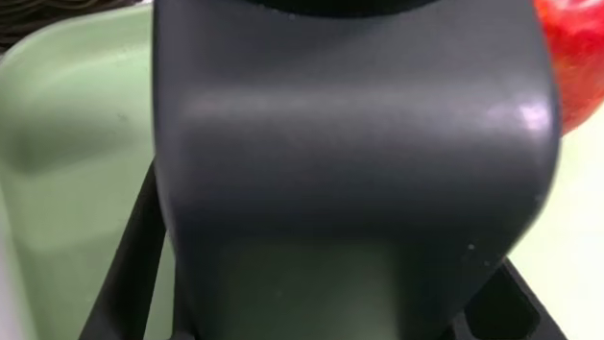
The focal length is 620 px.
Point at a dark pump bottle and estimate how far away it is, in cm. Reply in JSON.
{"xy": [357, 107], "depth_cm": 5.3}
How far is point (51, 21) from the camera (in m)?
0.180
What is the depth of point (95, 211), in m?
0.162
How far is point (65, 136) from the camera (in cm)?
17.2
